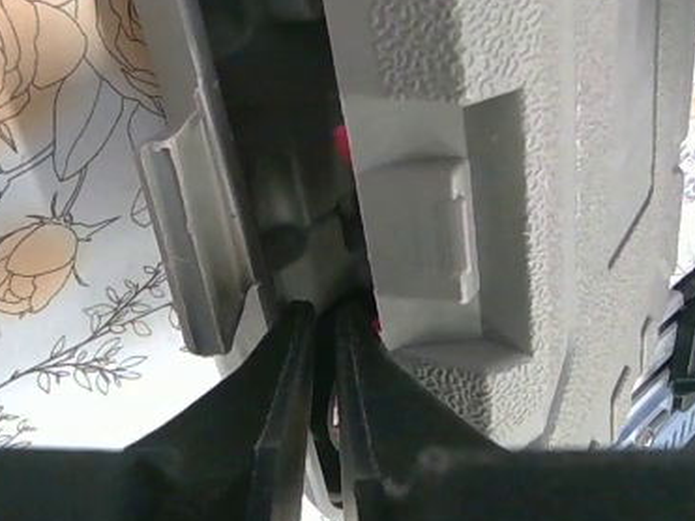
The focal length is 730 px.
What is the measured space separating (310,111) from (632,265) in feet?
0.281

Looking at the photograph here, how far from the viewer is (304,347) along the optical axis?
0.120 m

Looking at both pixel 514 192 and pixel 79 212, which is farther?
pixel 79 212

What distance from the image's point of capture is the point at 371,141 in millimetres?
97

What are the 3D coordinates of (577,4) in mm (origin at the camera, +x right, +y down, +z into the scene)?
(33, -37, 103)

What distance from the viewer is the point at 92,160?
13.3 cm

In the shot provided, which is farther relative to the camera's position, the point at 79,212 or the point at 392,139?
the point at 79,212

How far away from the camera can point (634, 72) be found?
0.438 ft

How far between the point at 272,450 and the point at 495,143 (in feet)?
0.161

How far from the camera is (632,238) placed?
15.6cm

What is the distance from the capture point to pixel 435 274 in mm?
107

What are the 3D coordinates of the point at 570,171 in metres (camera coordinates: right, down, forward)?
(0.034, -0.014, 0.111)

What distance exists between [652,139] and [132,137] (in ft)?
0.351

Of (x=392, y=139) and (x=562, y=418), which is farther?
(x=562, y=418)

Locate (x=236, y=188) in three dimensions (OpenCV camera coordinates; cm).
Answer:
(-1.8, -1.2, 11.8)

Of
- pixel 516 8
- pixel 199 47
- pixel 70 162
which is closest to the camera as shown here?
pixel 516 8

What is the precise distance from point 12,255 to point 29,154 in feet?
0.061

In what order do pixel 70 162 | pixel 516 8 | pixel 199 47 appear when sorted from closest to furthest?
1. pixel 516 8
2. pixel 199 47
3. pixel 70 162

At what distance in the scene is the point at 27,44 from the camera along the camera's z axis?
0.387 feet

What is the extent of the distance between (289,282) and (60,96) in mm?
52

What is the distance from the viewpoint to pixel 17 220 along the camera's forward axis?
127 mm

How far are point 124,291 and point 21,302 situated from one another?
20mm

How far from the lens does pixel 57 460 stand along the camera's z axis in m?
0.034
